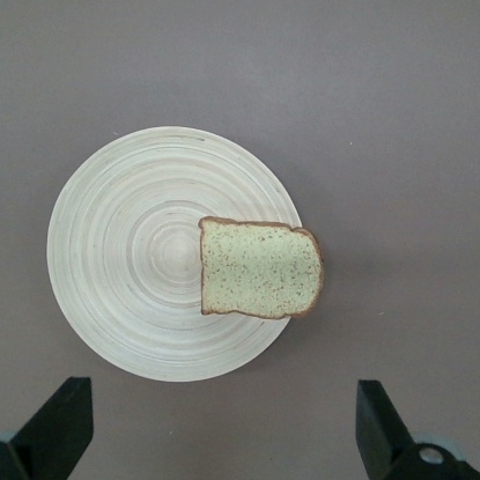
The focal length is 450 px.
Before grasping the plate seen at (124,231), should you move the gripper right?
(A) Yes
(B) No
B
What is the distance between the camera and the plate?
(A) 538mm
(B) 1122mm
A
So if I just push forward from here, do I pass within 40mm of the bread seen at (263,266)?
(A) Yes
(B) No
A
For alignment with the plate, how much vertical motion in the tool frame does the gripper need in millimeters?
up: 14mm
